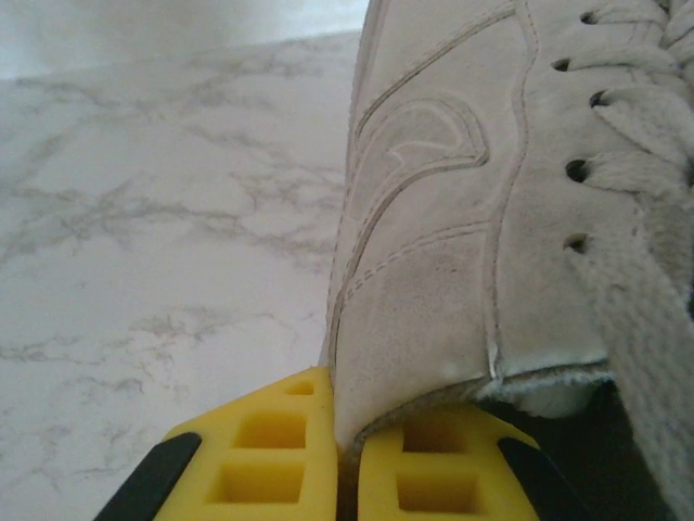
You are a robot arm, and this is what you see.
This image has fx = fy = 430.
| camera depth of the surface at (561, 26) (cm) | 9.0 |
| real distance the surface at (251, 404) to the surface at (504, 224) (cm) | 5.2 |
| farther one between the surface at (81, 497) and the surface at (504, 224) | surface at (81, 497) |
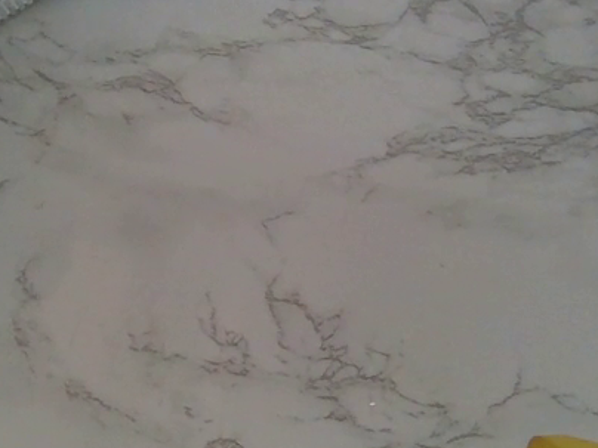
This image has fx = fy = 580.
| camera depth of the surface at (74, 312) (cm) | 22.0 |
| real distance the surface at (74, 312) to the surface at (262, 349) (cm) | 7.6 |
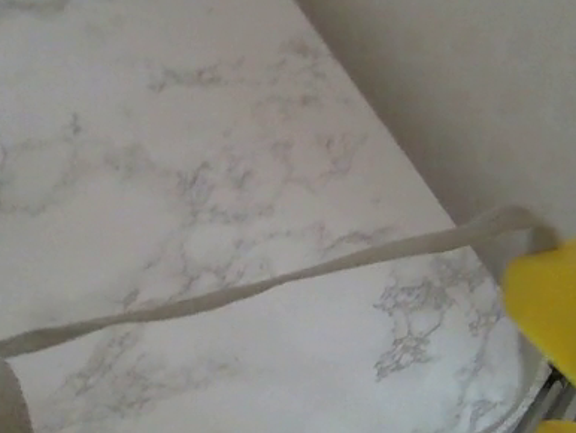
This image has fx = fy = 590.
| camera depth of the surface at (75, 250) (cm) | 33.3 |
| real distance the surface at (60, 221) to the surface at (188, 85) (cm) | 15.6 |
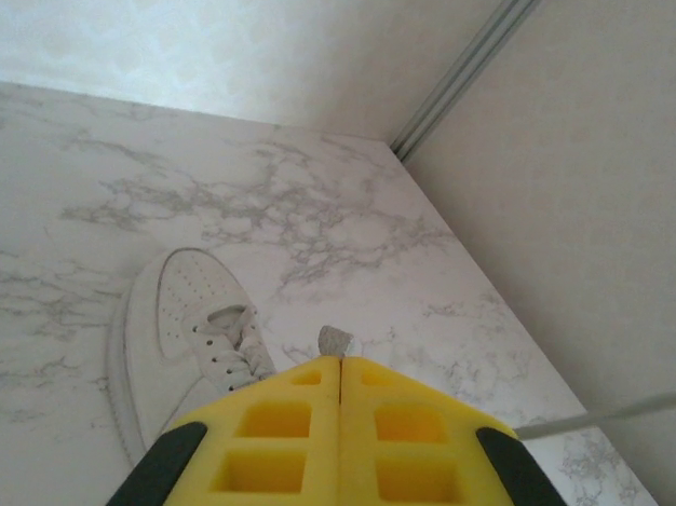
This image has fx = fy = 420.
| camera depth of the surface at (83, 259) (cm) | 33.0 |
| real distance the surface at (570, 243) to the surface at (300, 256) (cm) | 42.7 |
